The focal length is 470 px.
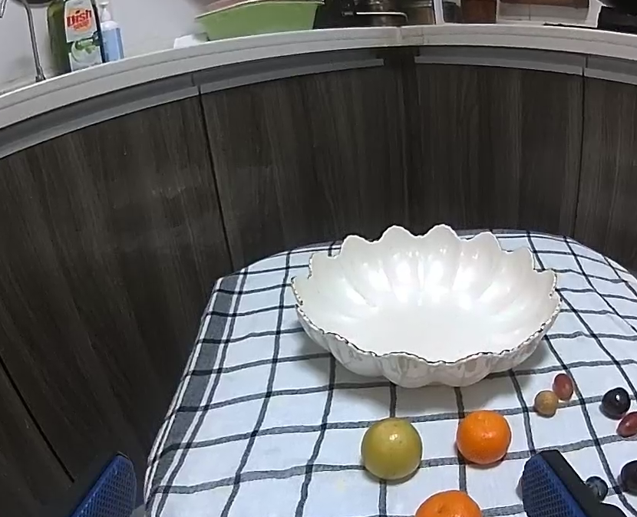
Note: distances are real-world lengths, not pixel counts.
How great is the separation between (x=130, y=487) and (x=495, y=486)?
0.306 meters

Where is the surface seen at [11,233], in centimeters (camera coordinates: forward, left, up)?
(51.5, 39.3, 4.4)

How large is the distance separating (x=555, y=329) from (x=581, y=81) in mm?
422

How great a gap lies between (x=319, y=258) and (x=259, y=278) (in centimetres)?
13.6

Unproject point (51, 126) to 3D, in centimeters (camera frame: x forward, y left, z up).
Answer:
(51.8, 33.7, 17.9)

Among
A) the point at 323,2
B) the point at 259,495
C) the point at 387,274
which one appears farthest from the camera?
the point at 323,2

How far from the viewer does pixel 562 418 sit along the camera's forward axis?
0.365m

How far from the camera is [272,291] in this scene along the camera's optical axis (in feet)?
2.071

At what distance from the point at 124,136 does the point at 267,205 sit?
0.902 feet

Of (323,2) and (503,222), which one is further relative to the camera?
(323,2)

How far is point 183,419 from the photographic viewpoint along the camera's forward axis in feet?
1.367

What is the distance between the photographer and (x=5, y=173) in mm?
491

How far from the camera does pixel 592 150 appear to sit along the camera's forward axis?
0.662 metres

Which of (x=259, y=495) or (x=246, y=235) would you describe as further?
(x=246, y=235)

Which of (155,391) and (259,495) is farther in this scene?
(155,391)

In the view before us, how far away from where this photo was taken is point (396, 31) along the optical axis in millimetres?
841

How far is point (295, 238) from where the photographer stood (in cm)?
84.5

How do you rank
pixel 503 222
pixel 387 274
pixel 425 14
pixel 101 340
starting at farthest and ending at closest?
1. pixel 425 14
2. pixel 503 222
3. pixel 101 340
4. pixel 387 274

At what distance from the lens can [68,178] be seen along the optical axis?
1.814ft

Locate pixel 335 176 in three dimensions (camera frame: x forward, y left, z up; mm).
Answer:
(870, -32, 154)

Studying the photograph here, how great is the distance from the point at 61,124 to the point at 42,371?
0.343 metres

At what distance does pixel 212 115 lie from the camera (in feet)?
2.211

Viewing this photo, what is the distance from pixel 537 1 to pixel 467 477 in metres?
1.260
